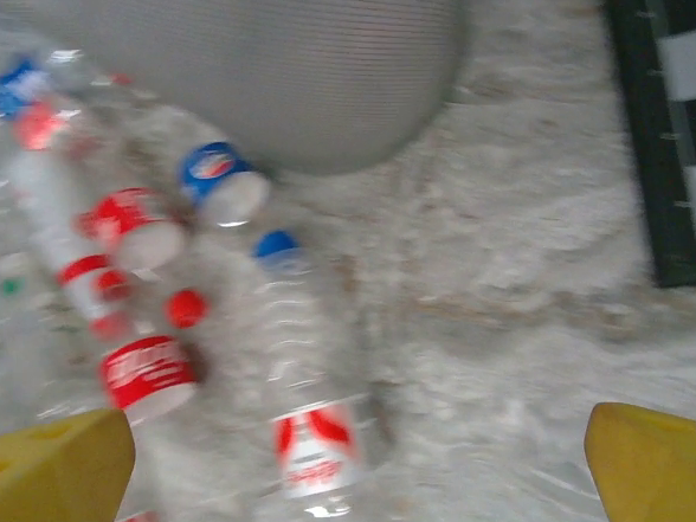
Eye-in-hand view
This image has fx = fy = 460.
**Less than 200 millimetres between the lens and pixel column 446, row 64? Answer yes or no.**
no

**I'd like the distance from the camera to pixel column 47, row 172. Give it in mm. Answer in a sentence.**
In this image, the depth of pixel column 47, row 172 is roughly 453 millimetres.

**Say how far pixel column 179, row 226 is from pixel column 47, row 172. Give it in mm. Answer in a sentence.**
Between pixel column 179, row 226 and pixel column 47, row 172, the distance is 160 millimetres.

**Estimate depth: pixel column 636, row 238. Give it in mm. Answer in a sentence.**
Relative to the camera, pixel column 636, row 238 sits at a depth of 284 millimetres.

**Compute the depth of pixel column 417, row 321 in camera coordinates. Give it in mm. Answer in a sentence.**
Measured from the camera, pixel column 417, row 321 is 331 millimetres away.

